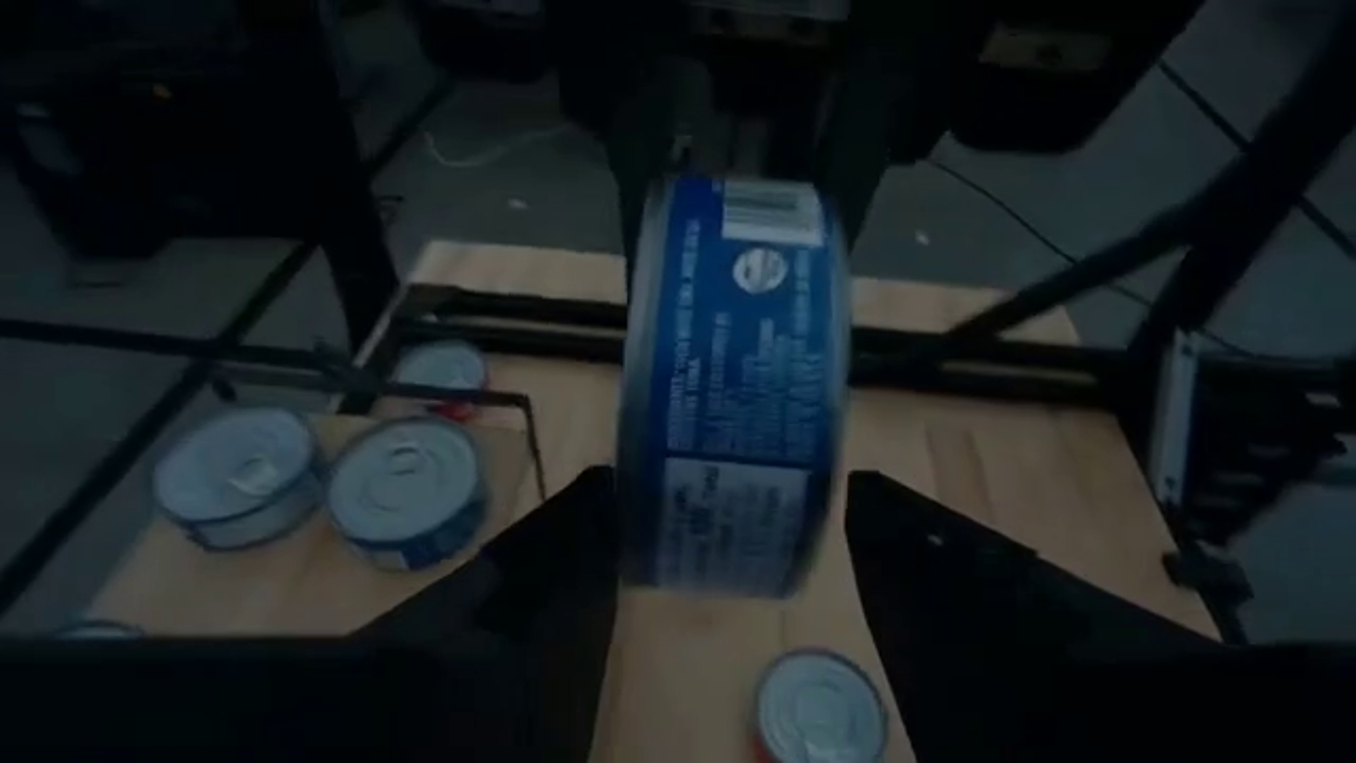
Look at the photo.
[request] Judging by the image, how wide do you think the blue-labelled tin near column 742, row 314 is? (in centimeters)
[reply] ~3.4 cm
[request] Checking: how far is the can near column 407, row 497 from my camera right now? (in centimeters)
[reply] ~36.8 cm
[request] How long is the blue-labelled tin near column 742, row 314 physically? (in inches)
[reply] ~2.7 in
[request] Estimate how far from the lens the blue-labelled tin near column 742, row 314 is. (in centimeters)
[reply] ~10.5 cm
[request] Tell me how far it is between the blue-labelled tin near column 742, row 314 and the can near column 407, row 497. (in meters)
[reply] ~0.314 m
